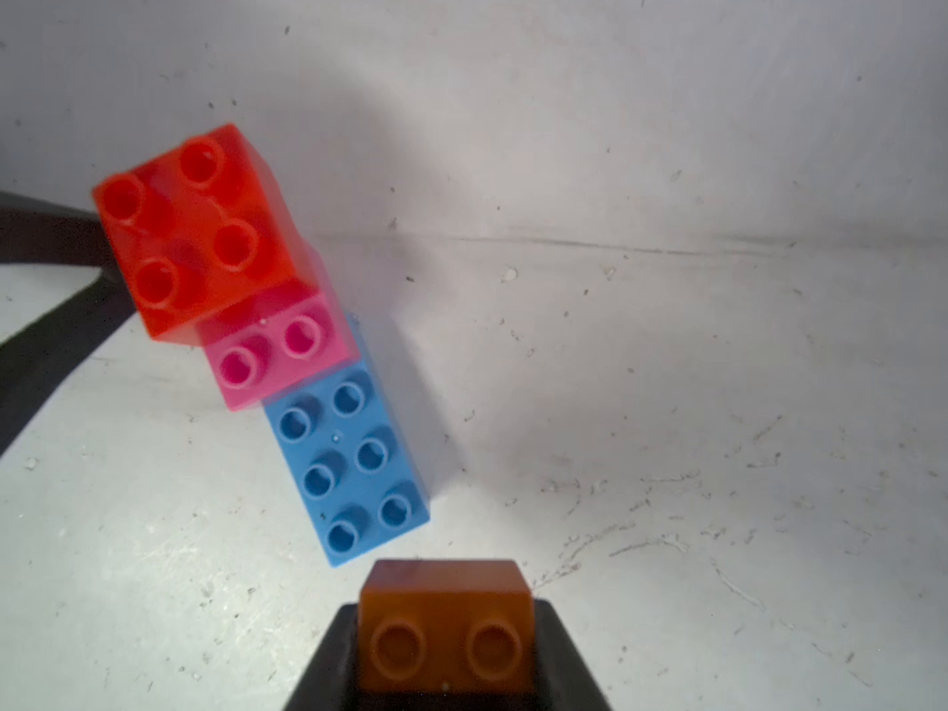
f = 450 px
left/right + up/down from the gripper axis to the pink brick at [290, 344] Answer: left by 3.5 cm; up by 4.7 cm
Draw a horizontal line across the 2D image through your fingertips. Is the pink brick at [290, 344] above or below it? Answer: above
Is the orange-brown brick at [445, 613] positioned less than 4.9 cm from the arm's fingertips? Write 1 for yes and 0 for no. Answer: 1
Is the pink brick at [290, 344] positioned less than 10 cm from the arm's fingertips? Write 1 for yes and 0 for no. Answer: 1
